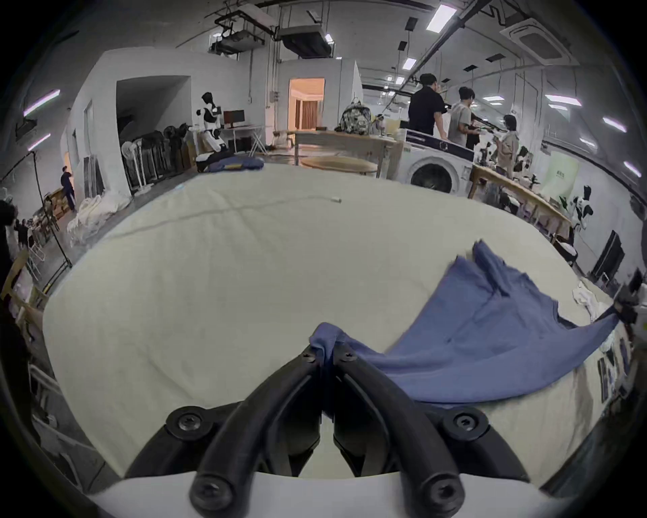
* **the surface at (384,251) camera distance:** 0.372 metres
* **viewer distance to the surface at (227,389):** 0.160 metres
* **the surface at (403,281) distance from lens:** 0.313 metres
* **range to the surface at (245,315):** 0.236 metres
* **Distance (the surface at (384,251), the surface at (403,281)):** 0.082 metres
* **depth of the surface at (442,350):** 0.184 metres
